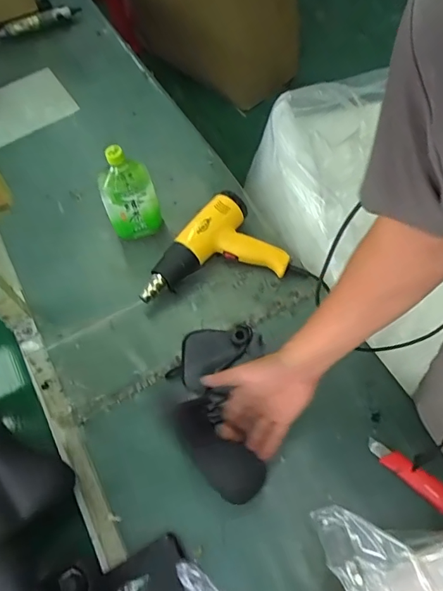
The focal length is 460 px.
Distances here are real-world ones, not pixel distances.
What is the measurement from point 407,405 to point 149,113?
0.888m

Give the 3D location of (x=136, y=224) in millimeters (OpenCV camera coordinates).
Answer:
(-169, -141, 905)

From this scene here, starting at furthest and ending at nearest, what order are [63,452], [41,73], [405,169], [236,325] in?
[41,73], [236,325], [63,452], [405,169]

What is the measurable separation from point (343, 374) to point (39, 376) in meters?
0.533

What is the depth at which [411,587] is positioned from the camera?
53.6 cm

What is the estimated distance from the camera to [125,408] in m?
0.776

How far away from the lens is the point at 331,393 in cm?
77.1

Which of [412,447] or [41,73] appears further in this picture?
[41,73]

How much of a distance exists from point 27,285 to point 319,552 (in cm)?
86.2

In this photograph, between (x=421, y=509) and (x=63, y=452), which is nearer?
(x=421, y=509)

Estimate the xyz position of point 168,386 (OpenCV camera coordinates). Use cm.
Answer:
(-9.1, 15.5, 77.6)

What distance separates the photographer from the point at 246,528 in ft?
2.228

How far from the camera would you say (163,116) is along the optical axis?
1.151 m

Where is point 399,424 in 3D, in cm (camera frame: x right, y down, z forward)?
(27.9, 20.3, 71.9)

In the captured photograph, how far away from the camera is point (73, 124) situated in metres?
1.259

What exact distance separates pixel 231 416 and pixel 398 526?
288 mm

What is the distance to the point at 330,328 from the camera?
57.4cm

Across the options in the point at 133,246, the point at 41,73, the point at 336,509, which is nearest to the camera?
the point at 336,509

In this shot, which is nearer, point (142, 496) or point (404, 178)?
point (404, 178)

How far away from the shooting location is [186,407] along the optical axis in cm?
64.2

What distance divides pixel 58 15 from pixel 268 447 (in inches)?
51.74

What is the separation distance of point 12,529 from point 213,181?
2.591 ft

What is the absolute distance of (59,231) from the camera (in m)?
1.060
